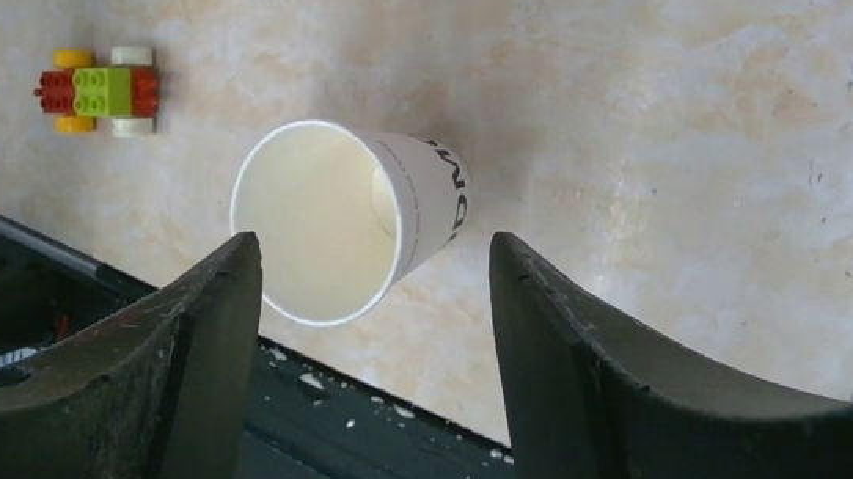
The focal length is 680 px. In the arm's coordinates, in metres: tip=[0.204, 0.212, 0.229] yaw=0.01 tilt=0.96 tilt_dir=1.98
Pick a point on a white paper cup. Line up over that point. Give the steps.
White paper cup: pixel (349, 198)
Spot straight below the gripper: (594, 187)
Gap right in the picture: about -0.132 m
Gap up in the picture: about -0.010 m
Picture right, in the arm's axes = (cos(yaw), sin(yaw)) = (cos(0.01), sin(0.01)) = (1.000, 0.010)
Picture up, in the arm's axes = (-sin(yaw), cos(yaw)) = (-0.010, 1.000)
Move = gap right * picture right + gap up * picture up = -0.132 * (1.000, 0.010) + (-0.010) * (-0.010, 1.000) = (-0.132, -0.011) m
Goal = tip + move = (0.204, 0.212) + (-0.132, -0.011) = (0.072, 0.201) m
Distance to move = sqrt((-0.132)^2 + (-0.011)^2) = 0.132 m
Lined up before the move (within 0.02 m)? 0.132 >= 0.02, so no
